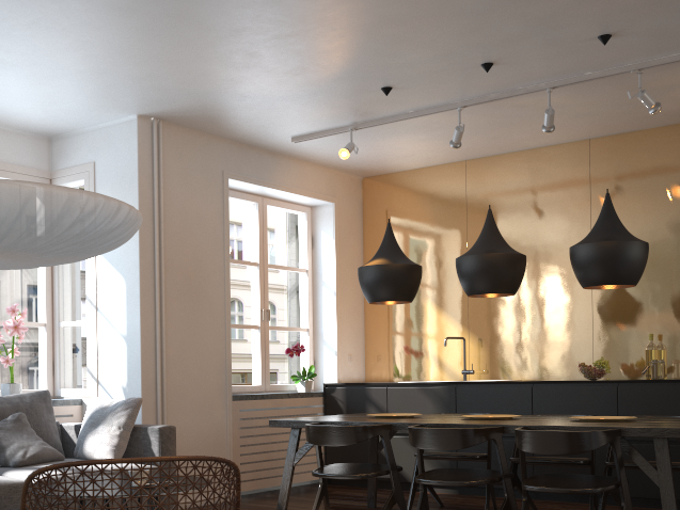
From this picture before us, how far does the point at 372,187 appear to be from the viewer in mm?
8912

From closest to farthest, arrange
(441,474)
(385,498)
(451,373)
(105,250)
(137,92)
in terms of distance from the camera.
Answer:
(105,250) < (441,474) < (137,92) < (385,498) < (451,373)

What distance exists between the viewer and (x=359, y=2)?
4.87 m

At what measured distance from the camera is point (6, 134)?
22.5 feet

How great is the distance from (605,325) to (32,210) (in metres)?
5.31

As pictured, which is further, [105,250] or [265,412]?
[265,412]

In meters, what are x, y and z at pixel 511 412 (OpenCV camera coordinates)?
(1.30, 1.19, 7.15)

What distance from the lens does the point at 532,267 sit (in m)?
7.94

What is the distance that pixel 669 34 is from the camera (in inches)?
217

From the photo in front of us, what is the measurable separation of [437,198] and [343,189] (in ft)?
2.80

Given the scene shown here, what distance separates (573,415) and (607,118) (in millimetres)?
2284

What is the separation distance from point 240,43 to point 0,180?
2.38 meters

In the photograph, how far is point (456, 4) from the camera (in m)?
4.95

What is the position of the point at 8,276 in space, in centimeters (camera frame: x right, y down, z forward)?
(-1894, 118, 5299)

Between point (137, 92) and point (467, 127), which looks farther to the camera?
point (467, 127)

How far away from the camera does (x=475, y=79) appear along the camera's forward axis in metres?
6.16

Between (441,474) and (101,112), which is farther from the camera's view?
(101,112)

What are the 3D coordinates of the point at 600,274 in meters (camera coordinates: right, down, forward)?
(1.39, 0.11, 5.18)

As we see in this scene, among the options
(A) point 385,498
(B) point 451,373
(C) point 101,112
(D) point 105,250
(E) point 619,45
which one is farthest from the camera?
(B) point 451,373

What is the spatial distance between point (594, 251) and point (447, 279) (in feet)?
10.6

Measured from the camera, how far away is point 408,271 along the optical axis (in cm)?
595

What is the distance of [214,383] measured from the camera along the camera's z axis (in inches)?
277

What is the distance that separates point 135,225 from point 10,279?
52312 millimetres
